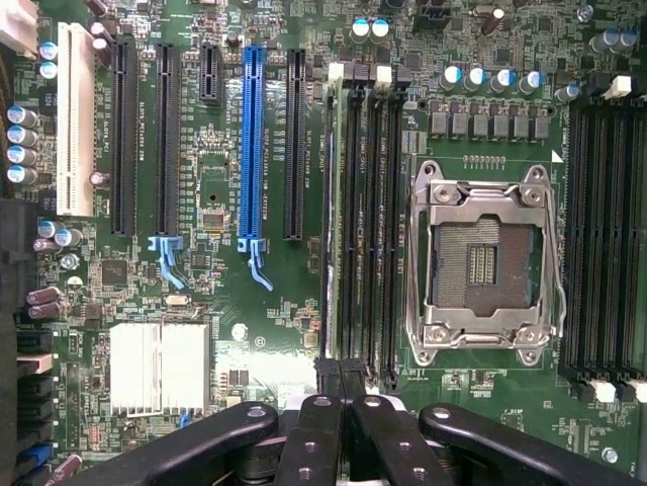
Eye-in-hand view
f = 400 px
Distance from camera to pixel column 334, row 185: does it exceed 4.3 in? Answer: Yes
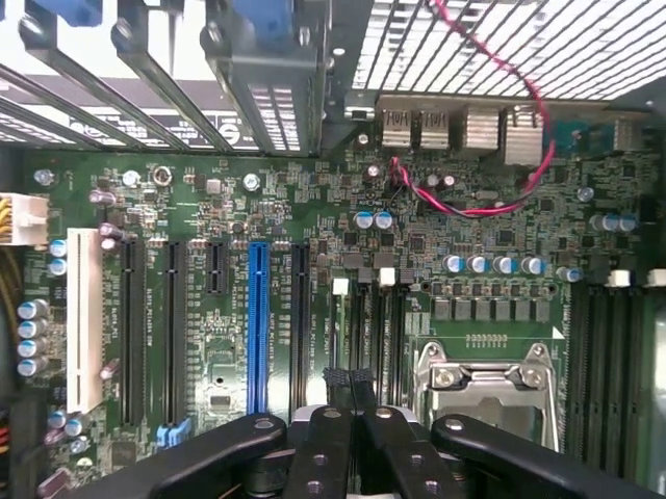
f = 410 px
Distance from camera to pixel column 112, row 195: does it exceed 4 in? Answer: Yes
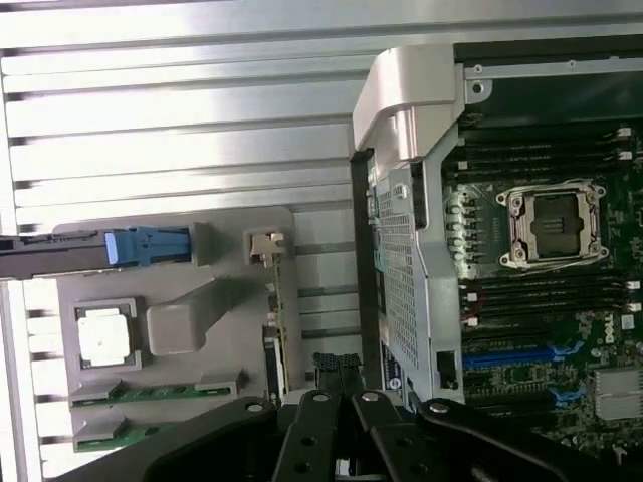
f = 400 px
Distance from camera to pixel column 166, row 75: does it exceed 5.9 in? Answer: Yes
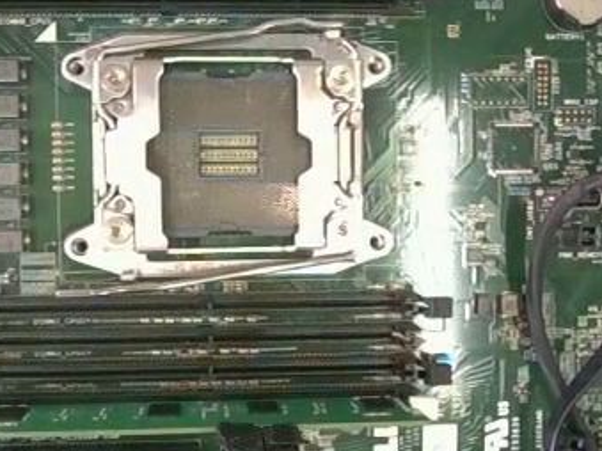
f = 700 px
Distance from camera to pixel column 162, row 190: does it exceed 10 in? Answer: No
